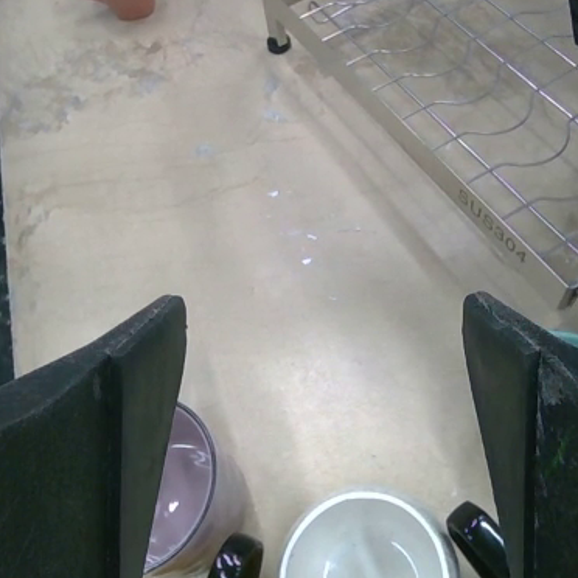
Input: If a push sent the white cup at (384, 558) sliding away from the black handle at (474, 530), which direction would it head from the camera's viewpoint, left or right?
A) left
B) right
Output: A) left
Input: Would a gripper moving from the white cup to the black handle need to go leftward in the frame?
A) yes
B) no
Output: B) no
